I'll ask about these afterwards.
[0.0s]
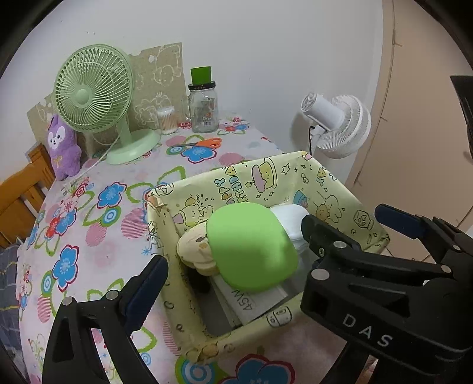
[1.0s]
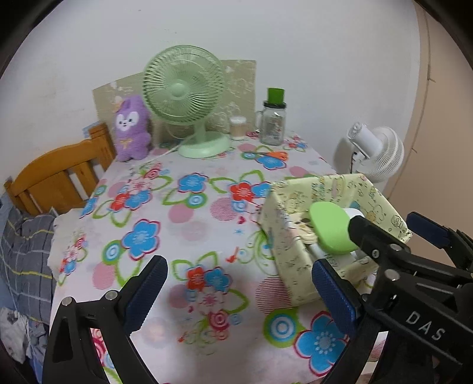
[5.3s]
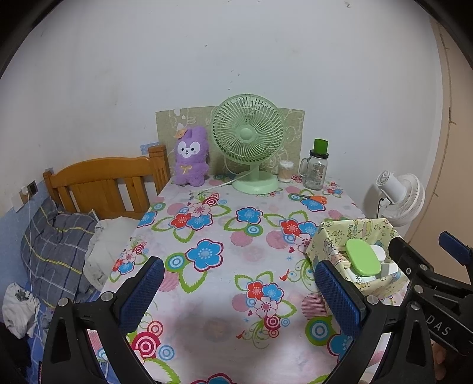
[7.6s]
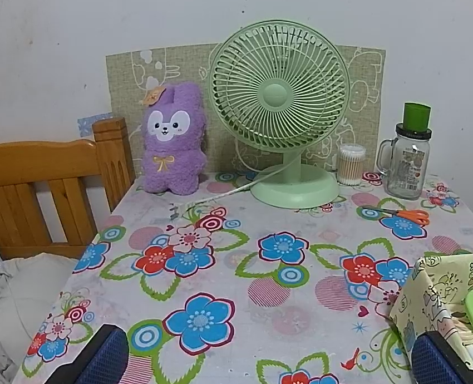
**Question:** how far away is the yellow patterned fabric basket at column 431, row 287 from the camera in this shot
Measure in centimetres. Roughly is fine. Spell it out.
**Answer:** twenty-six centimetres

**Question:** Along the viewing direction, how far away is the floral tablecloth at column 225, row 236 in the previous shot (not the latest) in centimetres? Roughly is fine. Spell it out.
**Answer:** forty-four centimetres

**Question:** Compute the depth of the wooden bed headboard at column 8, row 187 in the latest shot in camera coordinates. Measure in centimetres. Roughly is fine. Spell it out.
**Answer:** seventy-eight centimetres

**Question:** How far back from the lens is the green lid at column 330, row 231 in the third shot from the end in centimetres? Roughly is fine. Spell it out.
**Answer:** twenty-two centimetres

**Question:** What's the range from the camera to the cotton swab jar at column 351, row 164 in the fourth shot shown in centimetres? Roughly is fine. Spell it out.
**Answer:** sixty-seven centimetres

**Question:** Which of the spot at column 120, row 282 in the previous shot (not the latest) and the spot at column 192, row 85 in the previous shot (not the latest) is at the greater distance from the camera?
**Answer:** the spot at column 192, row 85 in the previous shot (not the latest)

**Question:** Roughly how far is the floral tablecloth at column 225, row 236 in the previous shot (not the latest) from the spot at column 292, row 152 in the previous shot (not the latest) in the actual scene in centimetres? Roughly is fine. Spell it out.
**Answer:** forty-nine centimetres

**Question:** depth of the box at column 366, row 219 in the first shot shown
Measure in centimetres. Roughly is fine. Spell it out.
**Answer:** fifteen centimetres

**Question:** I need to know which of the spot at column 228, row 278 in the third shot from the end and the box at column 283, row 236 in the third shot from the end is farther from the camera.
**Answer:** the spot at column 228, row 278 in the third shot from the end

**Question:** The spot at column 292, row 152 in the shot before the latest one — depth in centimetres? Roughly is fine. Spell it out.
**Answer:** seventy-two centimetres

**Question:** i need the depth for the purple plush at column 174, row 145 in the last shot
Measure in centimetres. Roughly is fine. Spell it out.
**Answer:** sixty-five centimetres

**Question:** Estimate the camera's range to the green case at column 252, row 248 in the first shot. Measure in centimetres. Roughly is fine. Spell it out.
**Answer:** fifteen centimetres

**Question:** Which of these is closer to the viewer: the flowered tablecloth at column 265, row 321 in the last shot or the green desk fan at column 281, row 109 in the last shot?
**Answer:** the flowered tablecloth

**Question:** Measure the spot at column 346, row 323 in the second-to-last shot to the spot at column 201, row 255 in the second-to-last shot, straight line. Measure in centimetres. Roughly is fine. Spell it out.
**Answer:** thirty-six centimetres

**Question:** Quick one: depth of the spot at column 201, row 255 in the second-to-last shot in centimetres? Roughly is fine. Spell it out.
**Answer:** thirty-nine centimetres

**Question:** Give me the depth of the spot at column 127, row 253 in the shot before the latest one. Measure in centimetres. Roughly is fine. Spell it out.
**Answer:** thirty-seven centimetres

